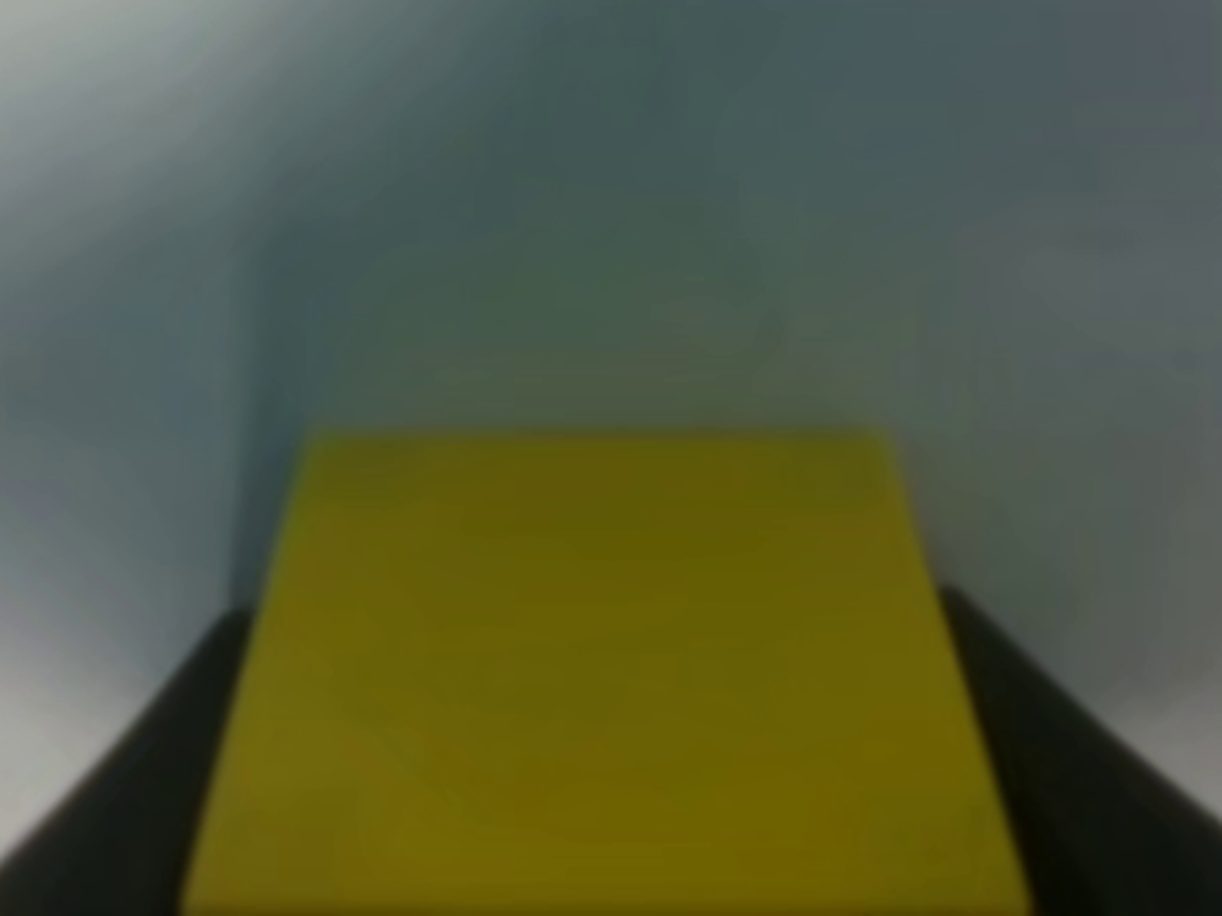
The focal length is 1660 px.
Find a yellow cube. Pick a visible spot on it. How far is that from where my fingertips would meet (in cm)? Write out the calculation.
Where the fingertips would meet: pixel (554, 676), depth ~ 12.0 cm
Yellow cube: pixel (597, 674), depth ~ 9.2 cm
Ahead = object depth - fingertip depth = 9.2 - 12.0 = -2.8 cm
Right of the fingertips ~ 0.2 cm
Down from the fingertips ~ -0.7 cm
Distance = sqrt(ahead**2 + right**2 + down**2) = sqrt((-2.8)**2 + 0.2**2 + (-0.7)**2) = 2.9 cm
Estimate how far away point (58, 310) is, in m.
0.113
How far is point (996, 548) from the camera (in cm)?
12.0
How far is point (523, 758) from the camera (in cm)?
8.7
